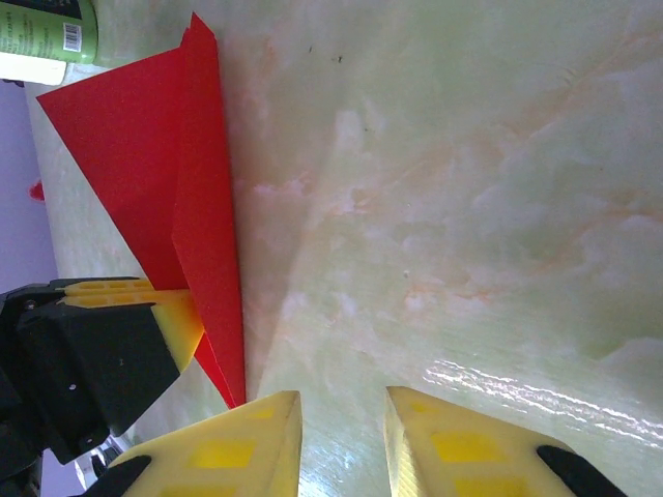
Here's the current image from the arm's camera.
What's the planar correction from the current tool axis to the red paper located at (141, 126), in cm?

left by 9.5 cm, up by 4.5 cm

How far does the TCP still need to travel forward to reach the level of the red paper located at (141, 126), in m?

0.131 m

